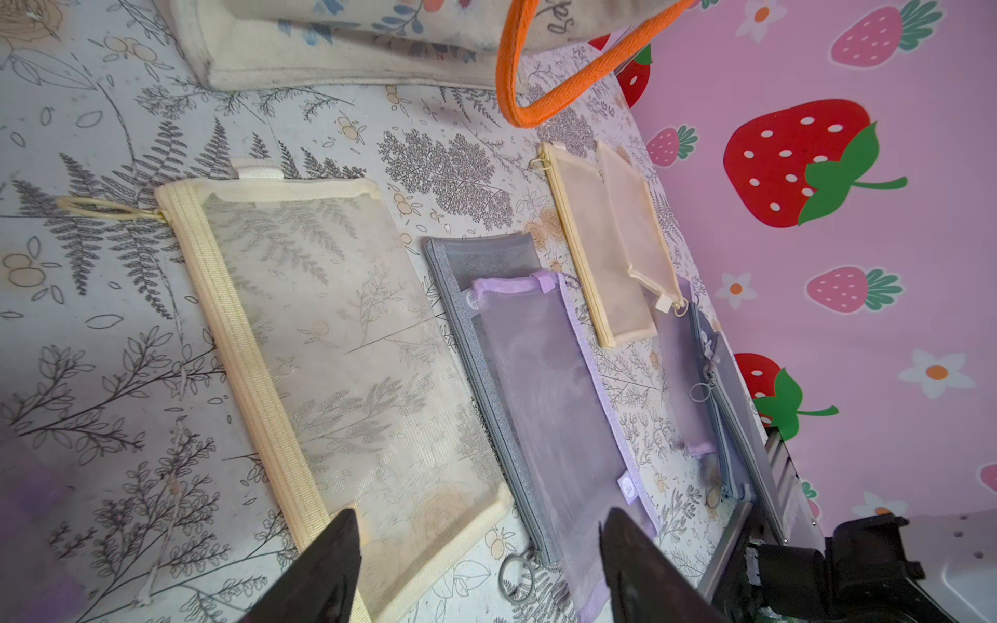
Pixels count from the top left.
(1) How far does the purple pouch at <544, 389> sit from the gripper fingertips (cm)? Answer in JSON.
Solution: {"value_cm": 19.3}
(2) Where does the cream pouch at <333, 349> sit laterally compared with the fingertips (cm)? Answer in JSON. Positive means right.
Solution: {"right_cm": -8.7}
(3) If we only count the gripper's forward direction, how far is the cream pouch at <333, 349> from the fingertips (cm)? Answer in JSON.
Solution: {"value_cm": 10.7}
